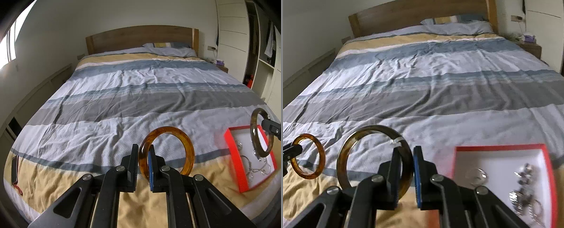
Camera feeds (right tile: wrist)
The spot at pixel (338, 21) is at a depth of 1.48 m.
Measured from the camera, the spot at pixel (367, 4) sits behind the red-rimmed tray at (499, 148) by 1.10 m.
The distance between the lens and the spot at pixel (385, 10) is 1.39 m.
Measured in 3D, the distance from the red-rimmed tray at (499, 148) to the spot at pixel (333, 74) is 1.10 m.
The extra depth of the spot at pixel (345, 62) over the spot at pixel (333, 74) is 0.18 m.
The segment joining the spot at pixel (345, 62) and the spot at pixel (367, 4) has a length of 0.99 m.
